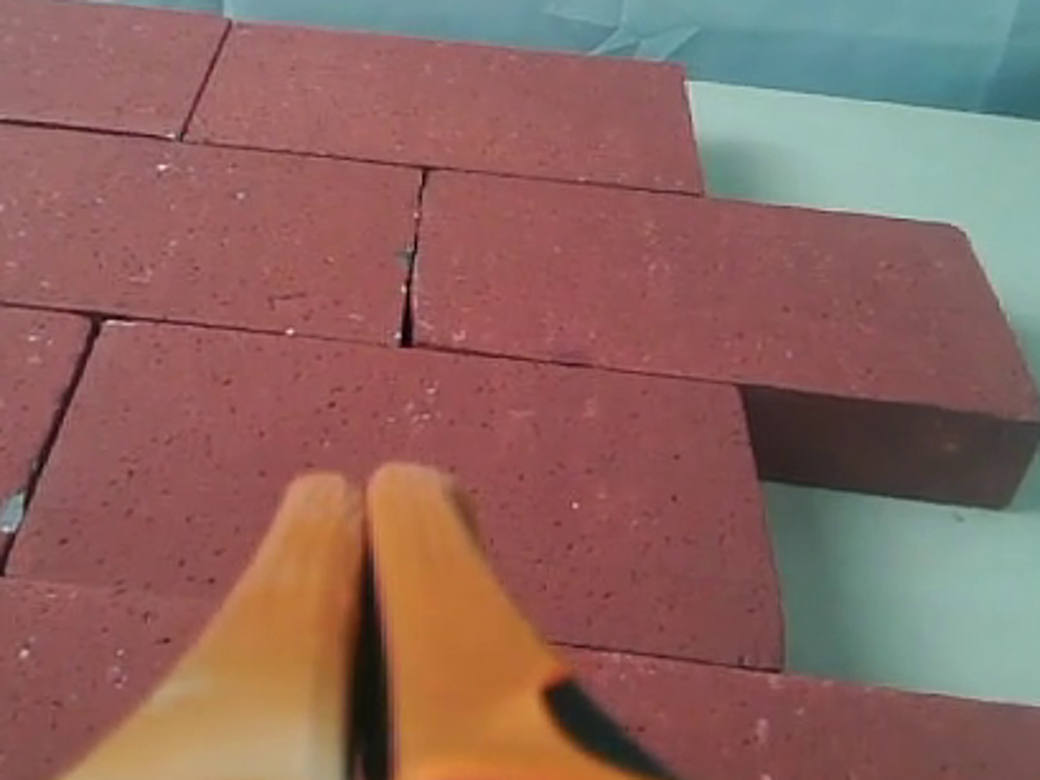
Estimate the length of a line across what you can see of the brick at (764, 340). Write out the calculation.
Physical span ≈ 23.2 cm
Edges: (416, 297), (1029, 373)
Span in pixels = sqrt((1029 - 416)^2 + (373 - 297)^2) = 618 px
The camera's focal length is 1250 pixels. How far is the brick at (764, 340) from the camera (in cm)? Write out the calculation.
Depth = focal length * physical span / span in pixels = 1250 * 23.2 / 618 = 46.9 cm
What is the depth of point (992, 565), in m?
0.46
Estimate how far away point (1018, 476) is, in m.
0.47
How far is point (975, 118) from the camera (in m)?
0.71
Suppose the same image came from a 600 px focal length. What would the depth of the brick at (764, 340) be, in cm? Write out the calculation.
Depth = focal length * physical span / span in pixels = 600 * 23.2 / 618 = 22.5 cm
